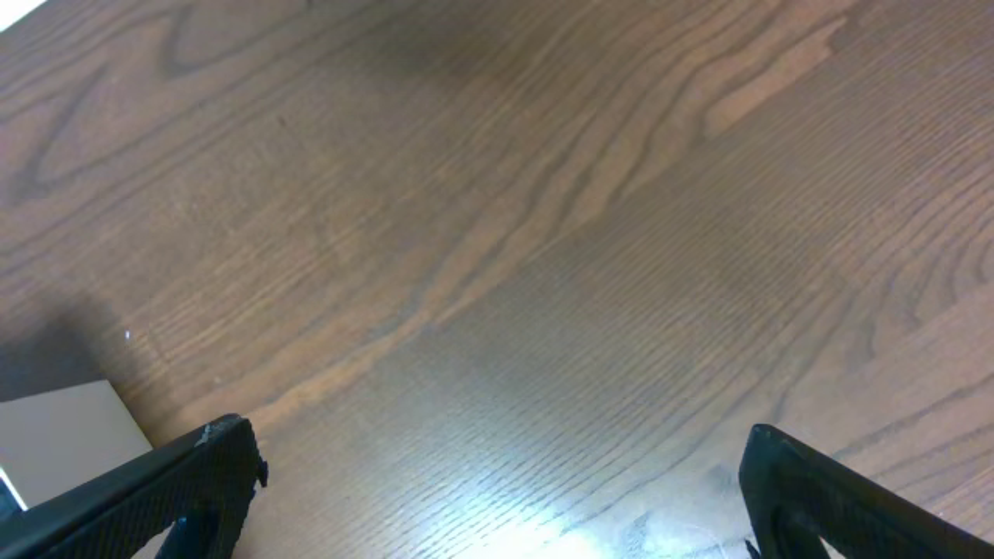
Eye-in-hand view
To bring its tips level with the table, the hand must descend 25 cm.
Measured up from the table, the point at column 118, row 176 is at 0 cm.
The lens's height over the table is 34 cm.
